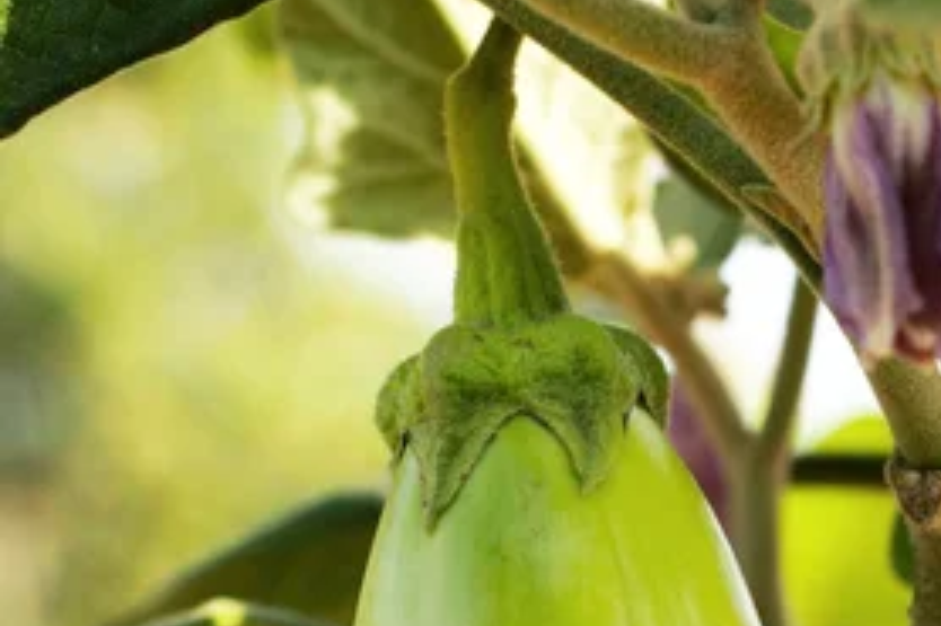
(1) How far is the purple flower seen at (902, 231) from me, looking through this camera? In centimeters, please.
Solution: About 40.0 cm.
